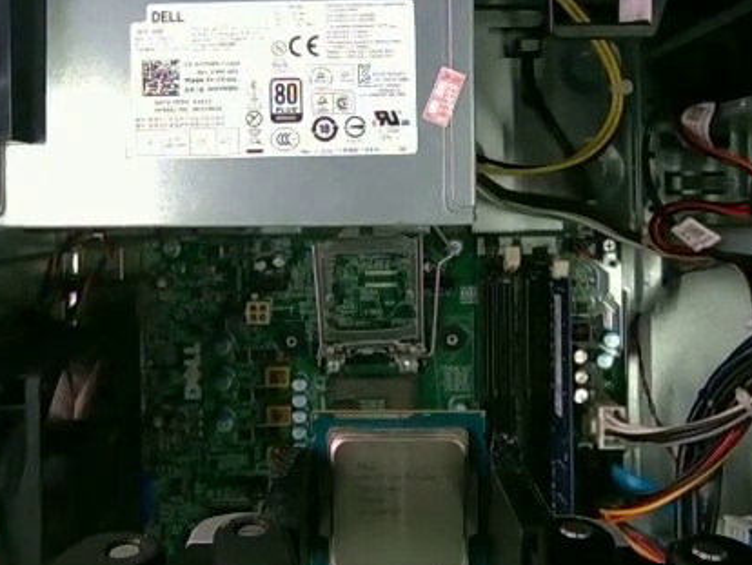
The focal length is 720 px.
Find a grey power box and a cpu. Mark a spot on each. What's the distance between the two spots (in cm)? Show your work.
Grey power box: at (229, 77), depth: about 19.6 cm
Cpu: at (398, 504), depth: about 15.1 cm
Offset across the image: about 10.7 cm
Depth offset = 19.6 - 15.1 = 4.5 cm
Straight-line distance = sqrt(offset across the image^2 + depth offset^2) = sqrt(10.7^2 + 4.5^2) = 11.6 cm
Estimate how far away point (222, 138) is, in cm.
19.6
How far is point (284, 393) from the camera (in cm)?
33.4
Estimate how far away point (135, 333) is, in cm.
28.0
